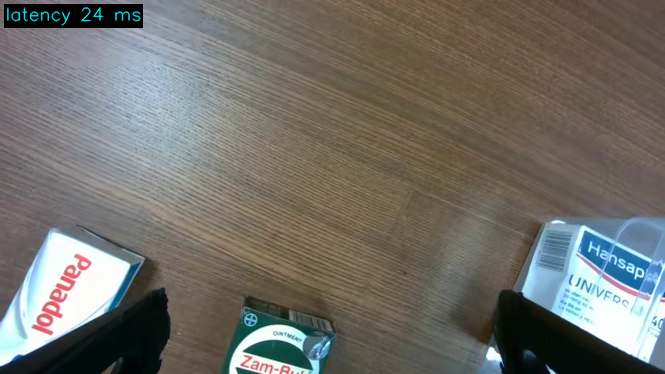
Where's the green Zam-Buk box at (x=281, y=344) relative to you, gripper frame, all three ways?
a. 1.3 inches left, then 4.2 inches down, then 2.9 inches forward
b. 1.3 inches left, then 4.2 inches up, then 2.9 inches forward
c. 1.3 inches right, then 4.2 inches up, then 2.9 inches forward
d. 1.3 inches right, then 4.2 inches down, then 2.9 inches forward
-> a
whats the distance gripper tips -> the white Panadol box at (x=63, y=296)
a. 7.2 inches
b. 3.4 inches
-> a
